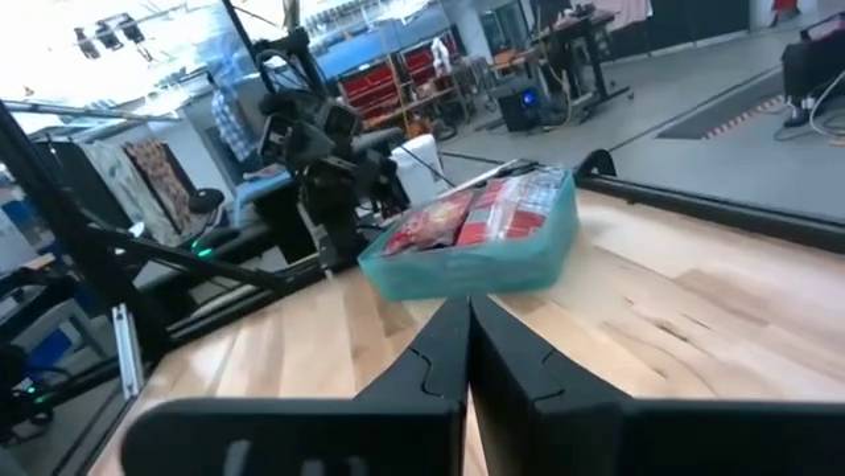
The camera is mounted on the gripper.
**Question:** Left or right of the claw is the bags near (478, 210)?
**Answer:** Right

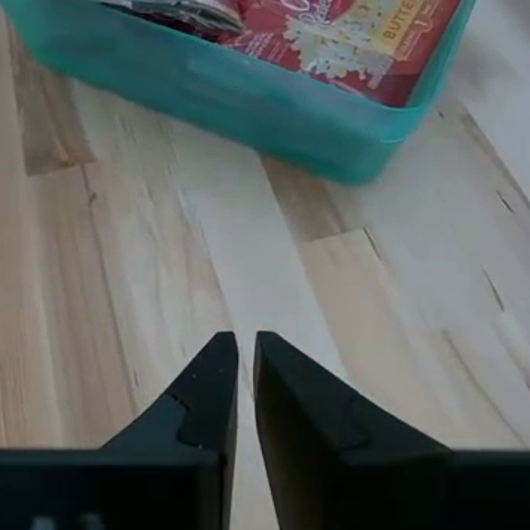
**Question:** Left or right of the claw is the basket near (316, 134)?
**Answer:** Right

